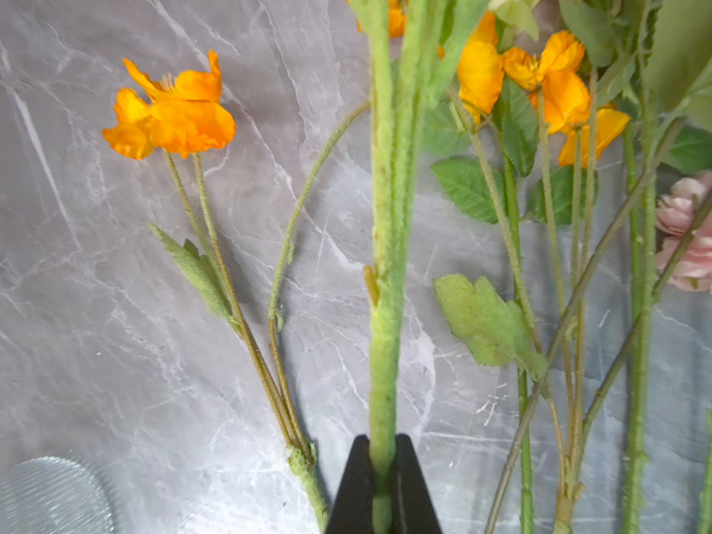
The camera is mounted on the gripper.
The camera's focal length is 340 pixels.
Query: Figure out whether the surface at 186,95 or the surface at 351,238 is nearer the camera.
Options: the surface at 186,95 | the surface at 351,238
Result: the surface at 186,95
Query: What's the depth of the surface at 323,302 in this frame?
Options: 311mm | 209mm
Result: 209mm
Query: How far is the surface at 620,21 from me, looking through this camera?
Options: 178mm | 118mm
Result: 178mm
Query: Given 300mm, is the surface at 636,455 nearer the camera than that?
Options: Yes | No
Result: Yes
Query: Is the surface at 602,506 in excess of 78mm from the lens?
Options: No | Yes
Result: Yes
